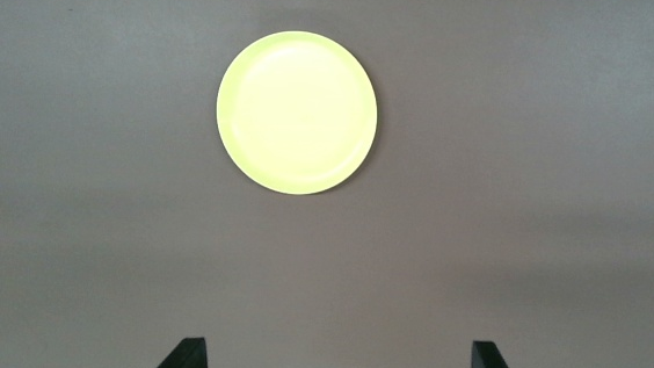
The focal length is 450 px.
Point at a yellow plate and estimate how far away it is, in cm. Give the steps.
Position in the image: (297, 112)
Endpoints: (296, 31), (296, 194)
Apparent size = 194 − 31 = 163 px
Physical size ≈ 18.6 cm
Distance = focal length × physical size ÷ apparent size = 450 × 18.6 ÷ 163 = 51.3 cm
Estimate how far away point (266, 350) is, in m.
0.588
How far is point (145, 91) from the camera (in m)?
0.531
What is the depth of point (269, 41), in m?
0.506
